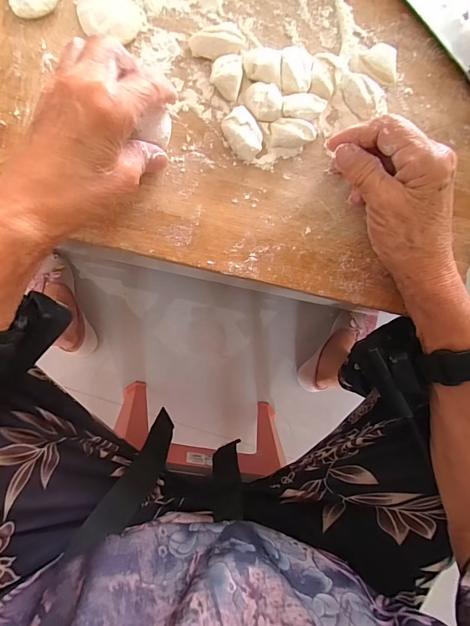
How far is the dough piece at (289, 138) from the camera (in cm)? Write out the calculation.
Edges: (268, 137), (316, 137)
Real size ≈ 3.7 cm
Size in the image = 316 - 268 = 48 px
Focal length ≈ 350 px
Depth = focal length × real size / size in the image = 350 × 3.7 / 48 = 27.0 cm
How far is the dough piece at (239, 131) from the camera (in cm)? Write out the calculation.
Edges: (229, 113), (257, 155)
Real size ≈ 3.9 cm
Size in the image = √((257 - 229)² + (155 - 113)²) = 50 px
Depth = focal length × real size / size in the image = 350 × 3.9 / 50 = 27.3 cm
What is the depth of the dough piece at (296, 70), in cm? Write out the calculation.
Edges: (296, 46), (296, 93)
Real size ≈ 3.7 cm
Size in the image = 93 - 46 = 47 px
Depth = focal length × real size / size in the image = 350 × 3.7 / 47 = 27.6 cm
